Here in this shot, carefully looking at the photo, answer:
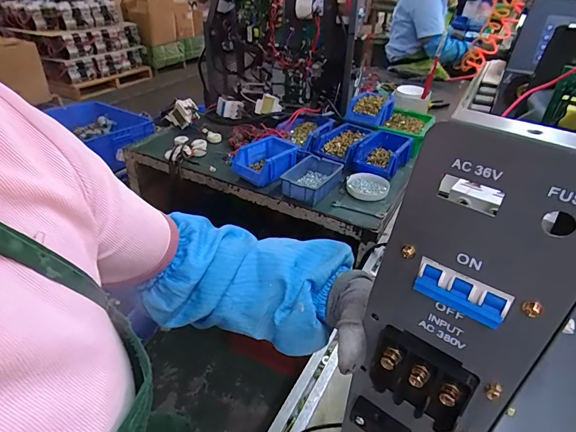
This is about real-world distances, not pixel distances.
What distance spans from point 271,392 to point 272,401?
33 mm

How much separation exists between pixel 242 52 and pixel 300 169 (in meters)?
0.619

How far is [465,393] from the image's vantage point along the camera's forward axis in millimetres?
255

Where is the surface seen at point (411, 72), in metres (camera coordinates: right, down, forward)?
(0.660, -0.764, 1.982)

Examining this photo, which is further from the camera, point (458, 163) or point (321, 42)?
point (321, 42)

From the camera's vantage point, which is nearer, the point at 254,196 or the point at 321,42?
the point at 254,196

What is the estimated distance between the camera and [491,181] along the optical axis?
185 millimetres

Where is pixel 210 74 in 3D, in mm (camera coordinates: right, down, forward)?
(-287, -526, 1376)

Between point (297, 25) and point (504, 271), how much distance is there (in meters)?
1.242

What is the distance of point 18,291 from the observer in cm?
19.4

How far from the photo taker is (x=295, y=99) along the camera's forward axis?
52.73 inches

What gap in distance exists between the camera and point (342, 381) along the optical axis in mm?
525

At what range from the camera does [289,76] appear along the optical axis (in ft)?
4.242

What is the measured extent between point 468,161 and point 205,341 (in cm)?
137.3

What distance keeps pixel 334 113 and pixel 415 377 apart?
0.977m

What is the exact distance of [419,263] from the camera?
234mm

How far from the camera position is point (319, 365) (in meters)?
0.563

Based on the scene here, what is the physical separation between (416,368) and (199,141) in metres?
0.967

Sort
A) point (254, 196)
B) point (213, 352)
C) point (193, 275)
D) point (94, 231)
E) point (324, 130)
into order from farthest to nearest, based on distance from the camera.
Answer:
point (213, 352)
point (324, 130)
point (254, 196)
point (193, 275)
point (94, 231)

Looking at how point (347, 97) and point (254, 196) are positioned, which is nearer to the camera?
point (254, 196)

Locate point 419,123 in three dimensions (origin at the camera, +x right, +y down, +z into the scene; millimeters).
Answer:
(410, -289, 1162)

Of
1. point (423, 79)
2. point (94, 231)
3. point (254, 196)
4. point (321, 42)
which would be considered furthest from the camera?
point (423, 79)

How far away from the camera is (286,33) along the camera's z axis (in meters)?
1.246
